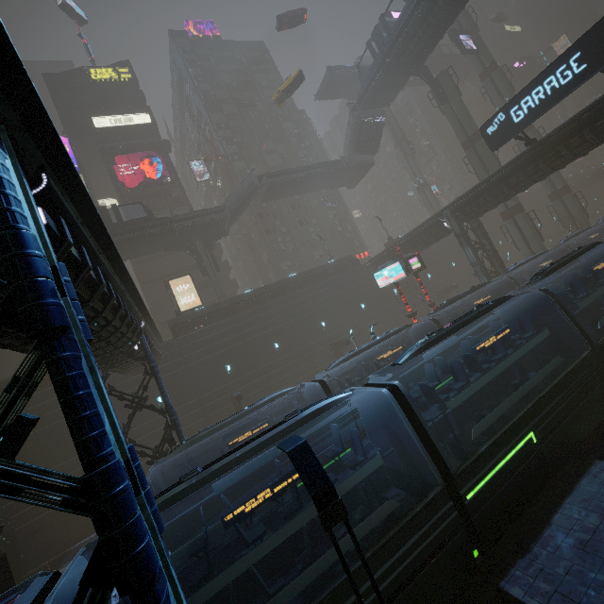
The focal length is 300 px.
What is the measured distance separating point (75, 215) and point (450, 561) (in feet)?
40.6

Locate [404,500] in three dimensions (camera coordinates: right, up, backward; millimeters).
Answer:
(3012, -5843, -8883)

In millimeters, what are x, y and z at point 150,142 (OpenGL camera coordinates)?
(-22225, 23333, -44312)

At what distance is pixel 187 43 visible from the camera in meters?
50.8

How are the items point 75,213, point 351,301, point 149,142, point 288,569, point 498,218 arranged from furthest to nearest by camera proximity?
1. point 498,218
2. point 149,142
3. point 351,301
4. point 288,569
5. point 75,213

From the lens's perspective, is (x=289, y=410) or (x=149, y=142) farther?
(x=149, y=142)

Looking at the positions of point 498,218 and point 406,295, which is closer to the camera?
point 406,295

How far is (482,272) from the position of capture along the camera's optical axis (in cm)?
2728

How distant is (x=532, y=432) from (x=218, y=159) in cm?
5128

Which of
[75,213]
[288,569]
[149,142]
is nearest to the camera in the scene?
[75,213]

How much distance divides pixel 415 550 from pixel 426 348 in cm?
531

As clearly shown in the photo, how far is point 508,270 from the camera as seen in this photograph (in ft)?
75.1

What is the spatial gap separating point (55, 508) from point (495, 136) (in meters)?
26.7

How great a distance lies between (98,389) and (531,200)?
71990 mm

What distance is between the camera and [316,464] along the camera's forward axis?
4.38 meters

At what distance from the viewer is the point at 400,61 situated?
31781 millimetres

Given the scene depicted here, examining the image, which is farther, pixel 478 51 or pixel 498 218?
pixel 498 218

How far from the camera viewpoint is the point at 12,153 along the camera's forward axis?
466 cm

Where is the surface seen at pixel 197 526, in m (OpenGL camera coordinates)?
(-4.60, -9.88, -13.31)

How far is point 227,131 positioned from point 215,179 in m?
9.54

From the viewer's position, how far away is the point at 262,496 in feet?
20.8

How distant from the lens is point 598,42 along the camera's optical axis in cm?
1510

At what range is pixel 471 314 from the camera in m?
11.1
